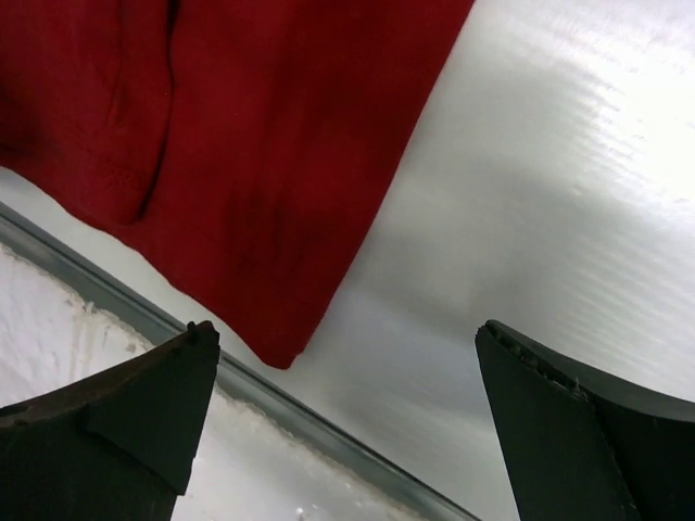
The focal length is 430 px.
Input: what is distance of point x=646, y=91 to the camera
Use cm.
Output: The camera is separated from point x=646, y=91 by 11.5 cm.
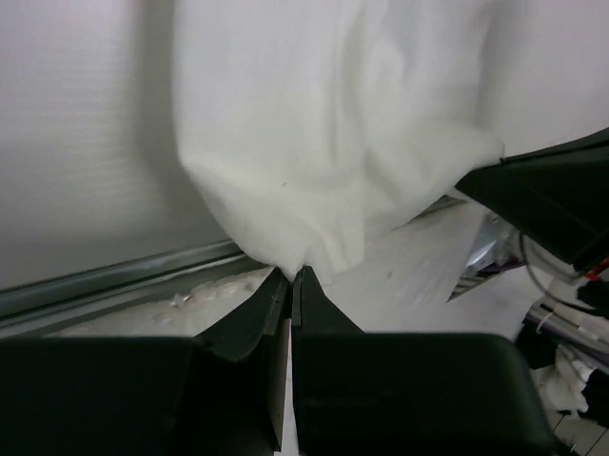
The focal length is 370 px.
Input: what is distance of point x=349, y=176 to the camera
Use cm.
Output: The camera is separated from point x=349, y=176 by 19.9 cm.
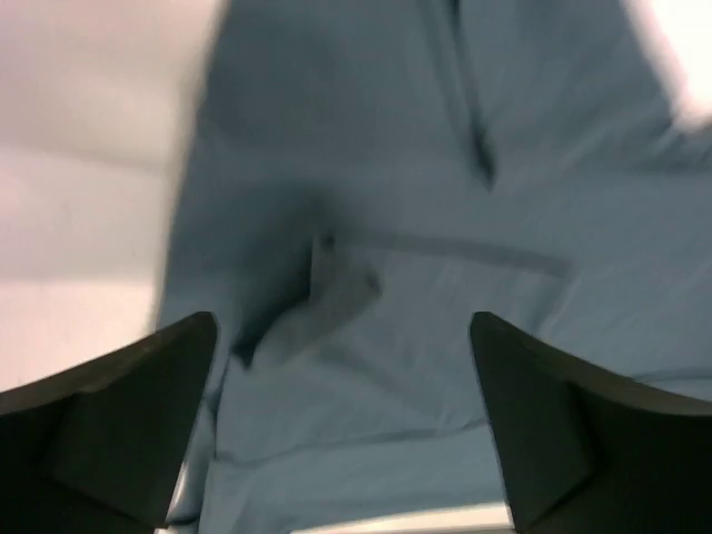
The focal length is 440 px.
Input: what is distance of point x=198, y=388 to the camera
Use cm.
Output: The camera is separated from point x=198, y=388 by 13.6 cm.
